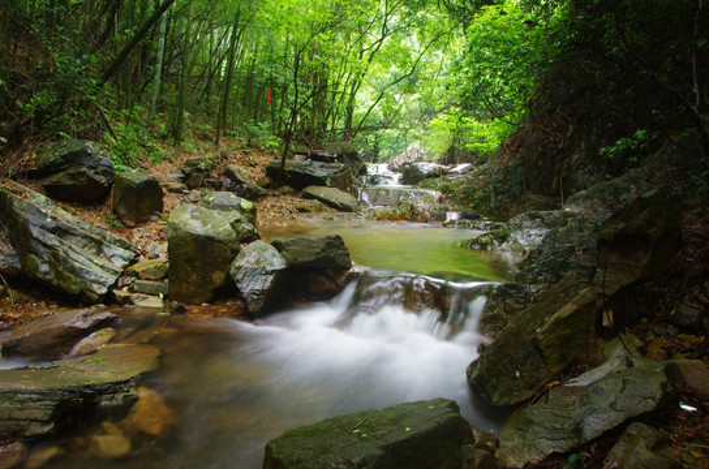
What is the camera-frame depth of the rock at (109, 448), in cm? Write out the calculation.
Opposite edges: (92, 447), (131, 447)
True size across the view ≈ 27.7 cm
Size in pixels = 131 − 92 = 39 px
Focal length ≈ 360 px
Depth = focal length × true size / size in pixels = 360 × 27.7 / 39 = 255.7 cm
